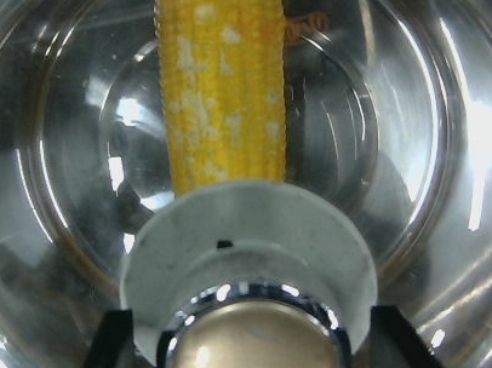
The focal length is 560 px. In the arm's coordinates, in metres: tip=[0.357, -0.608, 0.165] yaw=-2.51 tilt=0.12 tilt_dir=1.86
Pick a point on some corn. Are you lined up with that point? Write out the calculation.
Corn: at (221, 30)
Going straight down, the gripper lands at: (249, 333)
Gap right in the picture ≈ -0.008 m
Gap up in the picture ≈ 0.082 m
Picture right, in the arm's axes = (cos(yaw), sin(yaw)) = (cos(-2.51), sin(-2.51)) = (-0.807, -0.590)
Picture up, in the arm's axes = (-sin(yaw), cos(yaw)) = (0.590, -0.807)
Move = gap right * picture right + gap up * picture up = -0.008 * (-0.807, -0.590) + 0.082 * (0.590, -0.807) = (0.055, -0.061) m
Goal = tip + move = (0.357, -0.608) + (0.055, -0.061) = (0.412, -0.669) m
Distance to move = sqrt(0.055^2 + (-0.061)^2) = 0.082 m
Lined up (within 0.02 m)? 0.082 >= 0.02, so no
